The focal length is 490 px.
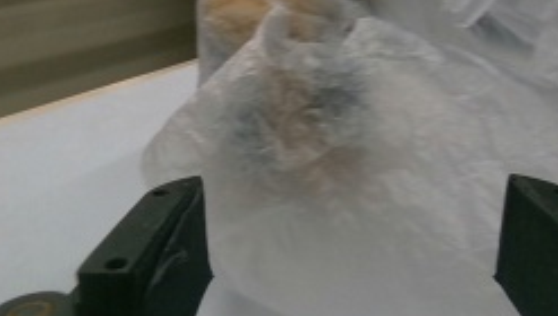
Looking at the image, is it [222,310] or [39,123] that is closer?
[222,310]

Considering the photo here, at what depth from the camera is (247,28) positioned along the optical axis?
0.24 m

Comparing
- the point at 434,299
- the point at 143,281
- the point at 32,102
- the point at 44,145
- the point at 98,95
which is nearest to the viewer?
the point at 143,281

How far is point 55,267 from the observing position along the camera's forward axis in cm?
27.9

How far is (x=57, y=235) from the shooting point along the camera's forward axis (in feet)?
0.99

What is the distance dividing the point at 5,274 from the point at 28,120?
0.22 m

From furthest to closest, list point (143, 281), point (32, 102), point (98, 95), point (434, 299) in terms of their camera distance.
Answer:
point (32, 102)
point (98, 95)
point (434, 299)
point (143, 281)

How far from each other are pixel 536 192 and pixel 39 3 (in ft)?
5.65

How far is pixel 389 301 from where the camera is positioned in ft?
0.75

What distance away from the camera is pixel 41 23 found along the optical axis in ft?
5.17

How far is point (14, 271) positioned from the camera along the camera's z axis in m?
0.28

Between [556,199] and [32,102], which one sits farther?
[32,102]

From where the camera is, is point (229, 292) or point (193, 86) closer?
point (229, 292)

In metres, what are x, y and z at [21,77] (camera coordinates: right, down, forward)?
(-0.791, -0.246, 1.565)

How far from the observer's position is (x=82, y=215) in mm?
321

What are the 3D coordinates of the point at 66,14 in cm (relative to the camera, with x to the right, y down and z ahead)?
(-67.8, -45.9, 163.1)

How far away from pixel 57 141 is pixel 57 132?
18 millimetres

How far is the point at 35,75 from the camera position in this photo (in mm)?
1598

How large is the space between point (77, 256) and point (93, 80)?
1608 millimetres

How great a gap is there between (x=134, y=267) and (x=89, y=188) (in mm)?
303

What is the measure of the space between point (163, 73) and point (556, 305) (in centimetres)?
52.3

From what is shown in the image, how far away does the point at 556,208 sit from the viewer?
0.09m

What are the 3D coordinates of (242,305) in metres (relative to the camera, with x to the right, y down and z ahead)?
(-0.018, 0.075, 0.247)
